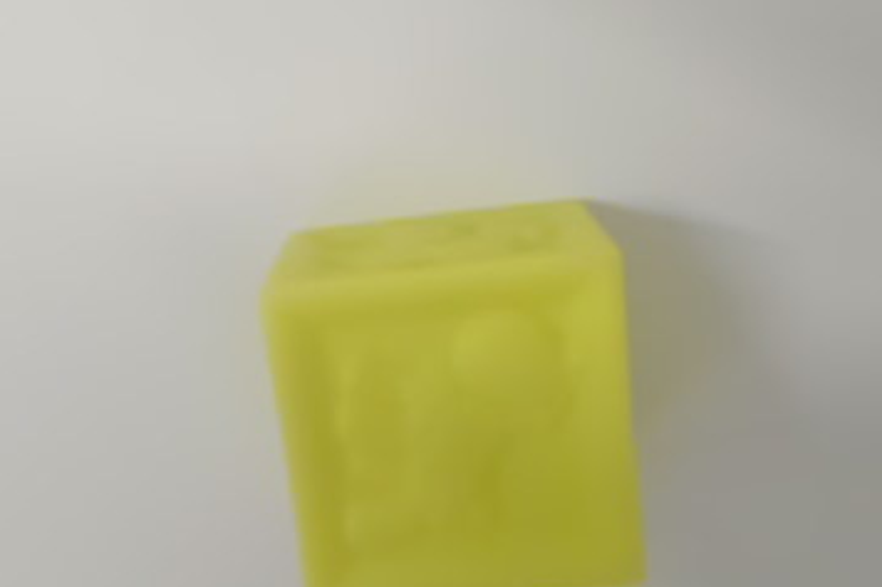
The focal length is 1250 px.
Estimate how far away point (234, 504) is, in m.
0.247
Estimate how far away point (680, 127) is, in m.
0.226
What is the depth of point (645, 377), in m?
0.239
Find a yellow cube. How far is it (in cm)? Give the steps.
Pixel: (449, 350)
Endpoints: (283, 427), (628, 390)
Apparent size = sqrt((628 - 283)^2 + (427 - 390)^2) = 347 px
Real size: about 5.2 cm
Distance = focal length * real size / apparent size = 1250 * 5.2 / 347 = 18.7 cm
